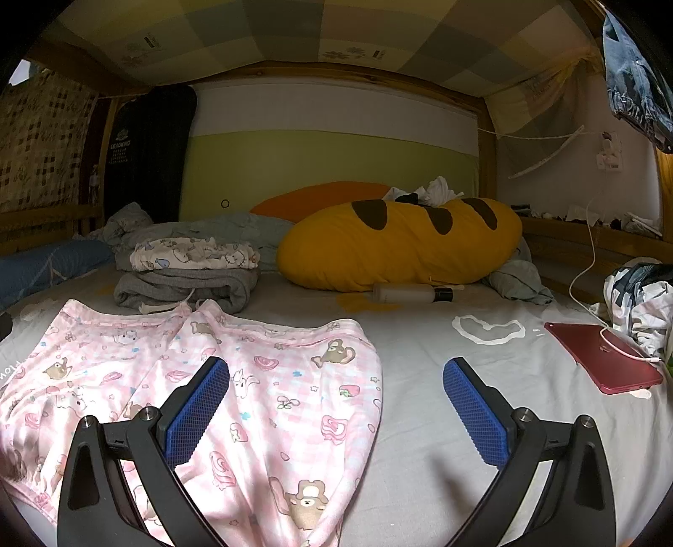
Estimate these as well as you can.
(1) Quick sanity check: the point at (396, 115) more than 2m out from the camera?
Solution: No.
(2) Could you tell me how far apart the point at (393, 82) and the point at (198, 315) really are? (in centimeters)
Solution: It's about 126.7cm.
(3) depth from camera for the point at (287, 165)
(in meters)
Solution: It's roughly 1.023m from the lens.
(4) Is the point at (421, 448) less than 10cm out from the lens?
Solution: No.
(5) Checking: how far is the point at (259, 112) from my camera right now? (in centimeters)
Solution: Close to 93.8cm.
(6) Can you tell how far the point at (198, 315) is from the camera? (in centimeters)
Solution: Its depth is about 33.3cm.
